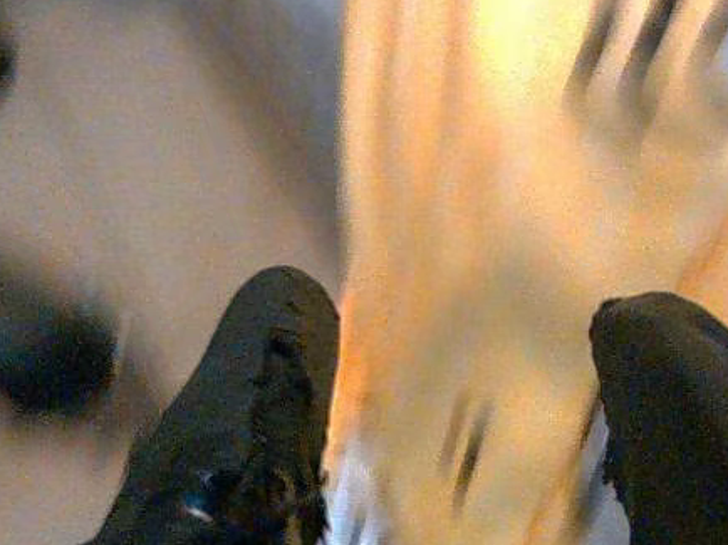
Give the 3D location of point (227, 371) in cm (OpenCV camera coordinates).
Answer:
(-1.4, 1.0, 7.3)

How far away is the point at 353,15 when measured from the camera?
27.7 centimetres

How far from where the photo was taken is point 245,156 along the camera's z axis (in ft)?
2.946

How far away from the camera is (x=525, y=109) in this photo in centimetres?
20.2

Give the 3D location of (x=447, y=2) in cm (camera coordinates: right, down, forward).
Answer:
(2.8, -8.9, 22.3)

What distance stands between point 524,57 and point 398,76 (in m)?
0.069

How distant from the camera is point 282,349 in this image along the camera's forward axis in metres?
0.079

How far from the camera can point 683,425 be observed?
0.074 m

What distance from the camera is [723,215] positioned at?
5.89 inches

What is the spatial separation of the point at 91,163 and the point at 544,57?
0.834 metres

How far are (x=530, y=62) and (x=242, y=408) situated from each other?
0.160m

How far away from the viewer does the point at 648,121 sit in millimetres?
165

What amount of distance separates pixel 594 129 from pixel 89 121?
0.886 meters

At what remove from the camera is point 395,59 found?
257mm

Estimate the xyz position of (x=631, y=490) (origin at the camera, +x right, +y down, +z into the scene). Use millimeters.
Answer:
(35, 28, 87)

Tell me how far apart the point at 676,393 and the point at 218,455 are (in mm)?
51

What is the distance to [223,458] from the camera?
6.5 centimetres

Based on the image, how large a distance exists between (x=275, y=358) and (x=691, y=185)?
0.399 feet
